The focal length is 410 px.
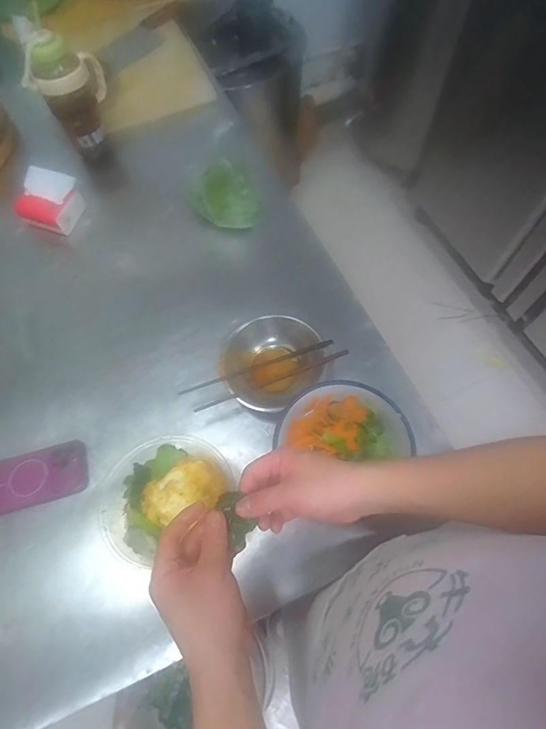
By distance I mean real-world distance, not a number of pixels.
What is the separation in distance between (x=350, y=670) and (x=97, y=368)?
0.58 meters

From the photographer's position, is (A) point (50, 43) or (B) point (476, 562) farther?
(A) point (50, 43)

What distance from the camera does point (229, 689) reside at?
0.996 ft

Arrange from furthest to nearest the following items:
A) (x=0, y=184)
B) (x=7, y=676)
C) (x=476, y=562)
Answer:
(x=0, y=184)
(x=7, y=676)
(x=476, y=562)

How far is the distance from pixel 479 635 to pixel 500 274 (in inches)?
55.15

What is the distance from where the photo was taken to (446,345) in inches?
66.41

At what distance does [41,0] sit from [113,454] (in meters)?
1.28

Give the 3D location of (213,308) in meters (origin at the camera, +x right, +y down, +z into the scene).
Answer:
(-0.111, -0.105, 0.772)

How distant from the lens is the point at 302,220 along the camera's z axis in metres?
0.83

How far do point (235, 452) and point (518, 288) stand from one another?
119.9 cm

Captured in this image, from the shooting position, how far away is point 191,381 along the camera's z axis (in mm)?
677

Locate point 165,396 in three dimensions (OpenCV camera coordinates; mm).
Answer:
(-176, 52, 675)

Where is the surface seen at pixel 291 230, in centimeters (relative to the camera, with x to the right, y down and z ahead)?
(3.8, -26.8, 82.8)

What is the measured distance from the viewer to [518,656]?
207mm

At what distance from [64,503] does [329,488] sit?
1.412ft

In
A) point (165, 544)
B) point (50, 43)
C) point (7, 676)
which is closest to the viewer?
point (165, 544)

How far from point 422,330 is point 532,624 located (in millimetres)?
1612

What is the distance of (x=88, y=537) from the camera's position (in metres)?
0.58

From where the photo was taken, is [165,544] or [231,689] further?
[165,544]

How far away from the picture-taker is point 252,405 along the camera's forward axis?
63.9cm

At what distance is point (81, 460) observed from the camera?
0.63 metres

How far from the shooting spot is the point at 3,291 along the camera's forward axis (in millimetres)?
790
